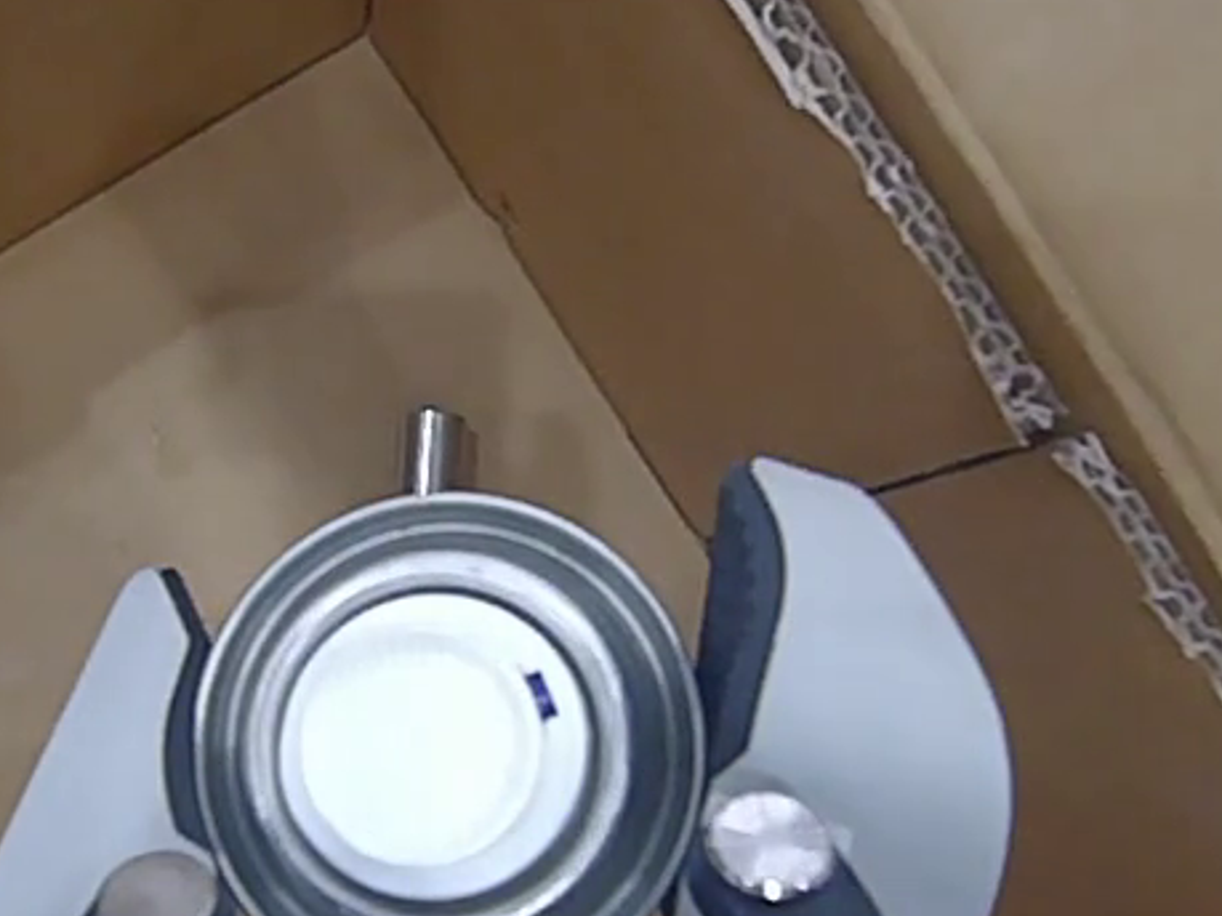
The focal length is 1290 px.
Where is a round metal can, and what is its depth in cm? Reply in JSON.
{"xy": [448, 722], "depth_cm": 10.4}
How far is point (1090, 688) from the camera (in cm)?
17.9
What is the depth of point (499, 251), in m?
0.30
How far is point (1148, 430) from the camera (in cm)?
14.5
